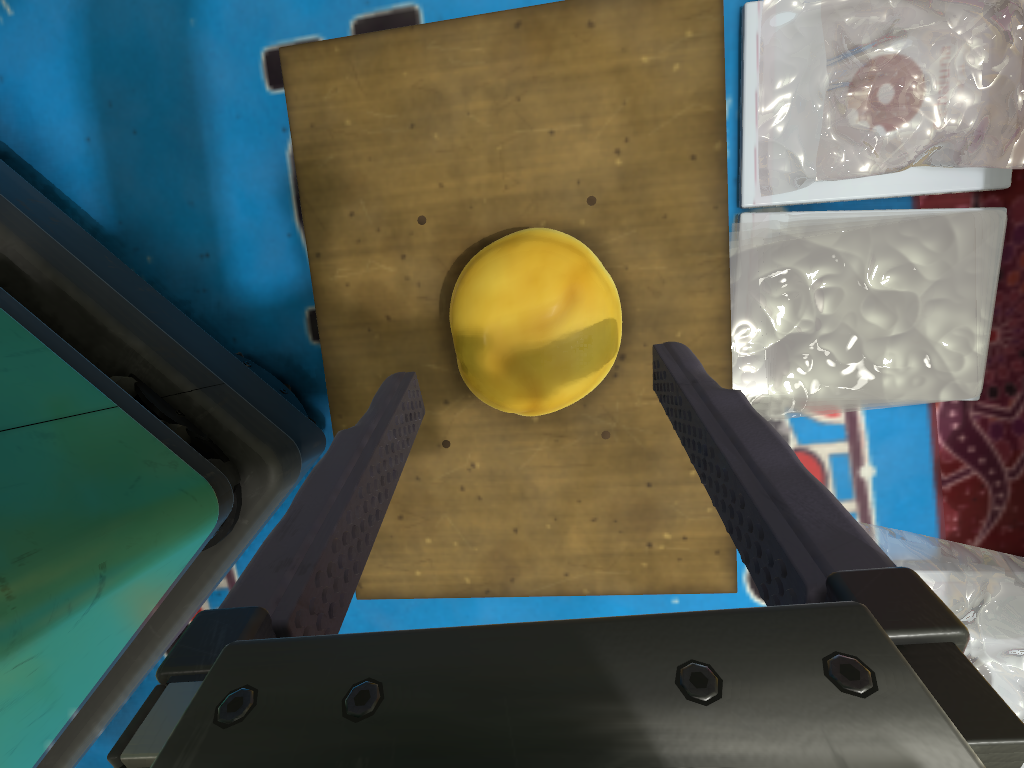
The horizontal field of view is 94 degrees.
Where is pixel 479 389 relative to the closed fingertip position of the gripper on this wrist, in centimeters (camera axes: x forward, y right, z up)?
(3.9, -2.2, -0.4)

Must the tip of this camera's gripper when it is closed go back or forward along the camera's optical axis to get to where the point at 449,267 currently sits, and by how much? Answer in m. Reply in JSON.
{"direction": "forward", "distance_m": 0.062}

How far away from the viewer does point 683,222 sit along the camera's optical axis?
8.51 inches

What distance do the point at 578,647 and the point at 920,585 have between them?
0.165 ft

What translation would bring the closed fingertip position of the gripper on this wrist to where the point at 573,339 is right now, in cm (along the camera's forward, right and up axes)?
(2.6, 1.7, 1.6)

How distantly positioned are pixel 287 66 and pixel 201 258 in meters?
0.181

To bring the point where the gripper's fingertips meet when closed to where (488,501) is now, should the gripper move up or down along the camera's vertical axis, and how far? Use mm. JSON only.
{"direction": "down", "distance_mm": 62}

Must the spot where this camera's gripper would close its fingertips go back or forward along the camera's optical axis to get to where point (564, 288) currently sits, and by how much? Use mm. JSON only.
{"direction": "forward", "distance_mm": 25}

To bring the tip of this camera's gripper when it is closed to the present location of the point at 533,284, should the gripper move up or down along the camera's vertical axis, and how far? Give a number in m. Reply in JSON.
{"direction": "up", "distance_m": 0.038}

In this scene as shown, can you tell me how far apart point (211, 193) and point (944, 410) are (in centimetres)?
51.5

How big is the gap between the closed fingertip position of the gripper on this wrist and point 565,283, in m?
0.048

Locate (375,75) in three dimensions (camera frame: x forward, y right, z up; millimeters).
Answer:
(221, -63, 142)

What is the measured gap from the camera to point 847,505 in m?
0.324

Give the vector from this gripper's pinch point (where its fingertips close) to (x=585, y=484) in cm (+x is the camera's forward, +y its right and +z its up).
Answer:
(7.1, 2.9, -5.2)

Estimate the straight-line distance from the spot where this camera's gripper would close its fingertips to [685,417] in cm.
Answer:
5.7

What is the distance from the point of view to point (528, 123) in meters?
0.217

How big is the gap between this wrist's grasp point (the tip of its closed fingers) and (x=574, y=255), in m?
0.060

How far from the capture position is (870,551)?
0.074 metres

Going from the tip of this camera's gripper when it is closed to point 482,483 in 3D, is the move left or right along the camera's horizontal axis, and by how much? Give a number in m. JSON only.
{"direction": "left", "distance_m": 0.023}

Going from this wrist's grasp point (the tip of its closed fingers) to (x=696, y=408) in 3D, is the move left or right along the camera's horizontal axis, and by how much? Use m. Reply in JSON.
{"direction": "right", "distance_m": 0.038}
